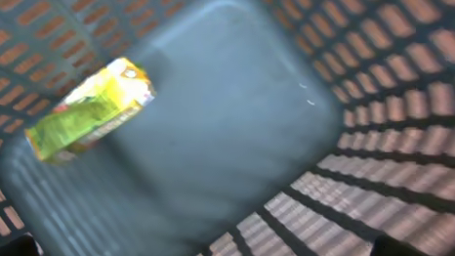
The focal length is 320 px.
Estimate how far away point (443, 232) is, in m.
0.157
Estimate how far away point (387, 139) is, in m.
0.271
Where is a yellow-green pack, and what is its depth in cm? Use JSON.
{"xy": [93, 109], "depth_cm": 31.3}
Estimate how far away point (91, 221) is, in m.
0.359
